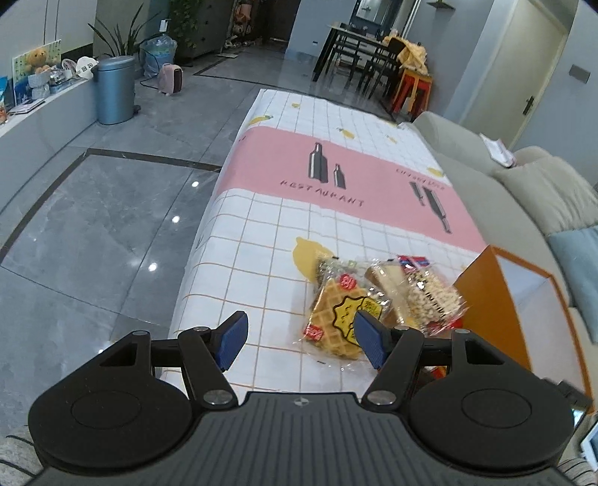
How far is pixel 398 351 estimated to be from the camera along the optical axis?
0.082 m

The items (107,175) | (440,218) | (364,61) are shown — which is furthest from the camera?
(364,61)

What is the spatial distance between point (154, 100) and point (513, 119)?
9.830ft

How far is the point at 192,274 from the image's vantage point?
32.0 centimetres

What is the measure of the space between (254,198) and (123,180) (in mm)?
795

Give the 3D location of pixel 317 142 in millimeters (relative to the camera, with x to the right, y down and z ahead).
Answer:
(39, -249, 611)

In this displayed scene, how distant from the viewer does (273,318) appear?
0.297 meters

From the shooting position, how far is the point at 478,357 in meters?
0.076

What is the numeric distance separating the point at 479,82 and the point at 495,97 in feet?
0.719

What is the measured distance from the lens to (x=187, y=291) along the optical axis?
303mm

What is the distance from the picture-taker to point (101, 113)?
42.47 inches

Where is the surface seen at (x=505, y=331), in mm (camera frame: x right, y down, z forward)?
(245, 96, 258)

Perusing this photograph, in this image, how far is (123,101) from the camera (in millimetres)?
1107

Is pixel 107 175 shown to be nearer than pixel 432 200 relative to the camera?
No

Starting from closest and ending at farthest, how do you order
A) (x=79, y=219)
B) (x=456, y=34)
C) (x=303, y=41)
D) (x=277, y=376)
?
1. (x=277, y=376)
2. (x=79, y=219)
3. (x=456, y=34)
4. (x=303, y=41)

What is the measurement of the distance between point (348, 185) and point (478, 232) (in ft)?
1.127

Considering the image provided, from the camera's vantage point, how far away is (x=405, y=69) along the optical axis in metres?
2.074

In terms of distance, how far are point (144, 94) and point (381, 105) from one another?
228.9 cm

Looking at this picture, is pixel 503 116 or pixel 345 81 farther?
pixel 345 81

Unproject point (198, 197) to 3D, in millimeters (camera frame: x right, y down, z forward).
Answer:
(-364, -191, 939)

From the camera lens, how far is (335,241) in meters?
0.406

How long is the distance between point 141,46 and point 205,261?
232.2 cm

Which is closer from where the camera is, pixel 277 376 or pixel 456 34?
pixel 277 376
